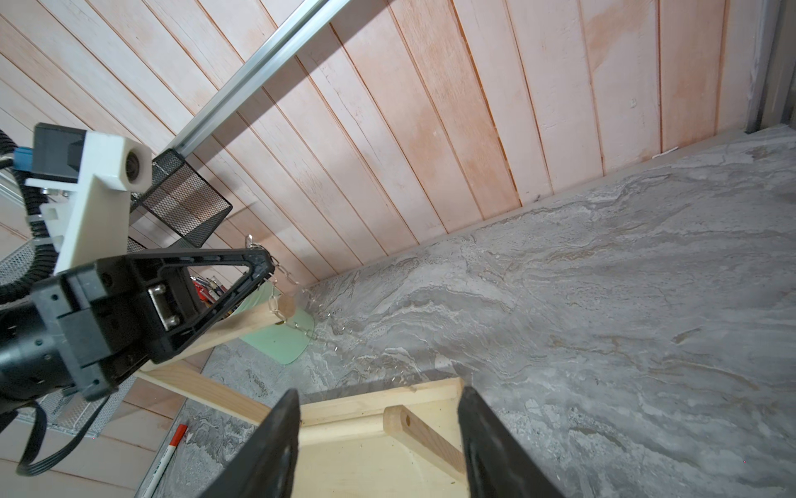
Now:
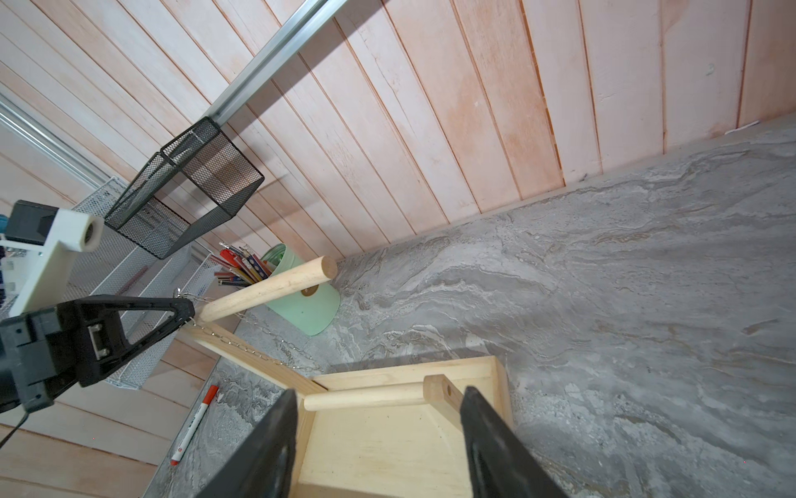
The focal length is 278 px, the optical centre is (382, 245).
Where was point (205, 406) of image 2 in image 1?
[173, 448]
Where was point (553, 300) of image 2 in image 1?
[513, 318]
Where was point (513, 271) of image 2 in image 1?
[477, 290]
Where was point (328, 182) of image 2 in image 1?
[299, 208]
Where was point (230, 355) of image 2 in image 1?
[196, 394]
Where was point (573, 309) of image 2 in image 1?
[531, 326]
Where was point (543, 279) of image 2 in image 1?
[504, 297]
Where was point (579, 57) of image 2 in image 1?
[522, 92]
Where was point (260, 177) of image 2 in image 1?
[228, 206]
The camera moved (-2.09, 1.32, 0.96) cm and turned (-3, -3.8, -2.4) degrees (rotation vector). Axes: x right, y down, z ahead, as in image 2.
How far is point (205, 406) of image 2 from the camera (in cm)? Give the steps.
Match in image 1: (173, 448)
Lens distortion: small, but non-square pixels can throw off triangulation
Estimated depth ≈ 63.9 cm
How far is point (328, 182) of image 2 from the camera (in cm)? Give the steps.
Match in image 1: (299, 208)
Lens distortion: small
With the camera's turn undone = (299, 208) rotated by (3, 3.8, 2.4) degrees = (320, 191)
Shift in y = 191 − 182 = 9 px, too small to triangulate
Estimated depth ≈ 57.2 cm
